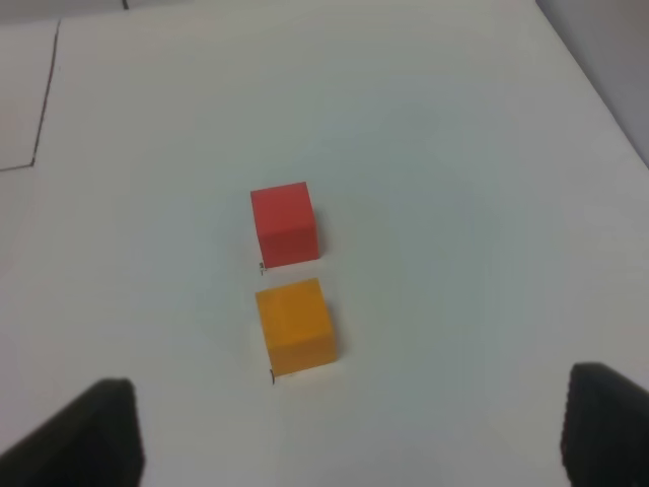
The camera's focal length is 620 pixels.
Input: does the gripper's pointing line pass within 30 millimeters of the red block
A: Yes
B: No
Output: B: No
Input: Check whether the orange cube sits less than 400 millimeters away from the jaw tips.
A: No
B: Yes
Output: B: Yes
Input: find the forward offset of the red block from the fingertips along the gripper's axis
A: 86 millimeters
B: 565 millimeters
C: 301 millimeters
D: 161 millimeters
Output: C: 301 millimeters
